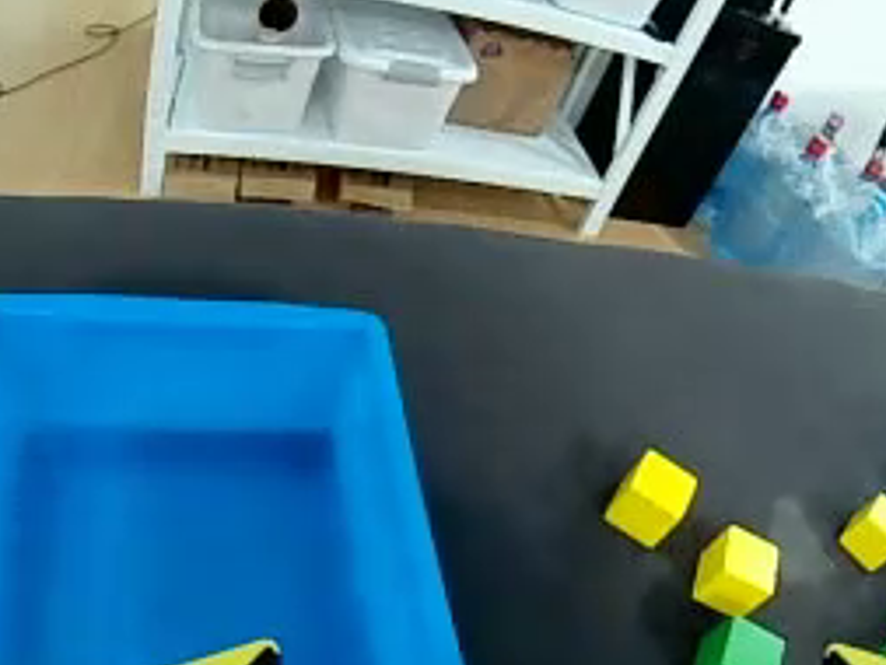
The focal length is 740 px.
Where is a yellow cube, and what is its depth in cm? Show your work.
Location: (737, 572)
Edge pixels: (718, 611), (755, 536)
Size in the image = √((755 - 718)² + (611 - 536)²) = 84 px
Real size ≈ 4.1 cm
Distance from the camera = focal length × real size / size in the image = 740 × 4.1 / 84 = 36.1 cm
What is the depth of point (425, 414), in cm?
36.5
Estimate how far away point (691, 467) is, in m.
0.415
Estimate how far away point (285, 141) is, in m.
1.439
